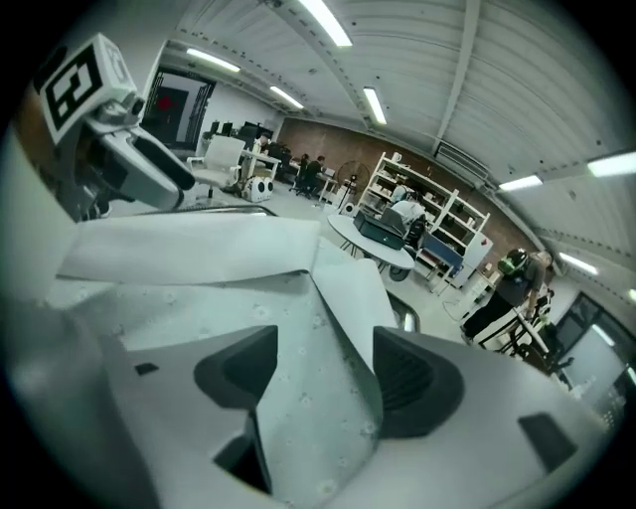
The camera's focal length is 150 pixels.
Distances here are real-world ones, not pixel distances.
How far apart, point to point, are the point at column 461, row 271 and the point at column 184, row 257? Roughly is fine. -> Approx. 15 feet.
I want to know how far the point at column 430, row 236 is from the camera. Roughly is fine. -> Approx. 7 feet.
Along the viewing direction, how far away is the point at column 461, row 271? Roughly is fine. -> Approx. 10 feet.
